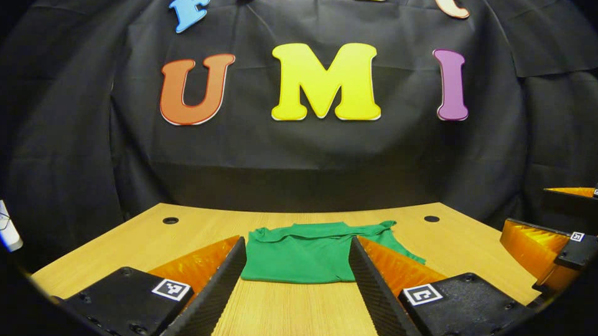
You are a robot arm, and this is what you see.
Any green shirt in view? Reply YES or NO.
YES
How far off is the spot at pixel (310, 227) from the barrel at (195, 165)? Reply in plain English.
I can't find the barrel in this picture.
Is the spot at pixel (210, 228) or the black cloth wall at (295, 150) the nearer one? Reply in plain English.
Checking the spot at pixel (210, 228) against the black cloth wall at (295, 150), the one with less depth is the spot at pixel (210, 228).
